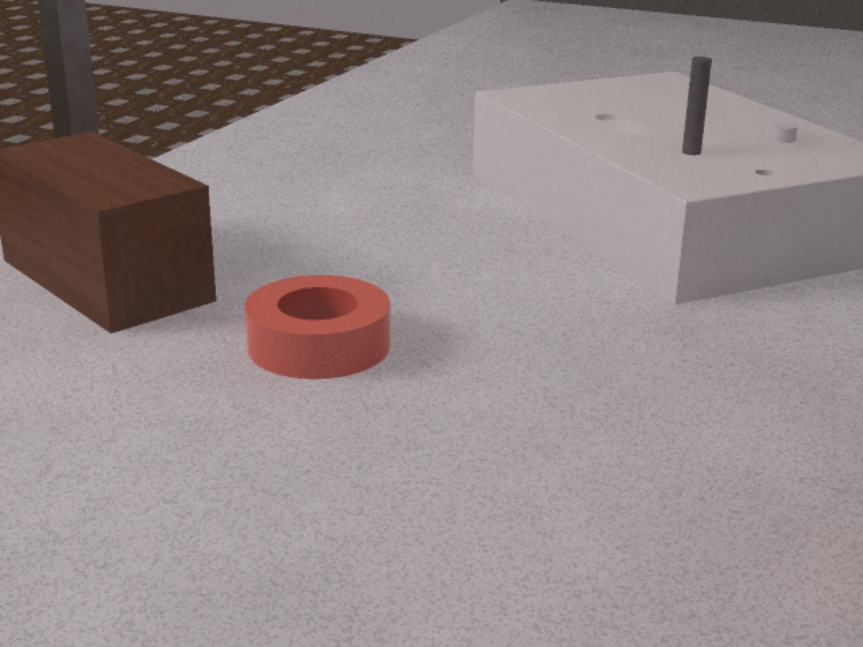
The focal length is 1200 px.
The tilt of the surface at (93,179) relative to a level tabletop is 0°.
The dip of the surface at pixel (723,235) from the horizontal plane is 90°.
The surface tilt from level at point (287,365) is 90°.
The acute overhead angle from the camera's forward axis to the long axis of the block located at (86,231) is 42°.
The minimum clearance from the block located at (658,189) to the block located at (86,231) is 18.4 cm.
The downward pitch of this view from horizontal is 25°.
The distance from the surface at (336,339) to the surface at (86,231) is 11.5 cm.
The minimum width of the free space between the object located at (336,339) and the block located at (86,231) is 3.5 cm.
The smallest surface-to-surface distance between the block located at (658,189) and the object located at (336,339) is 12.9 cm.
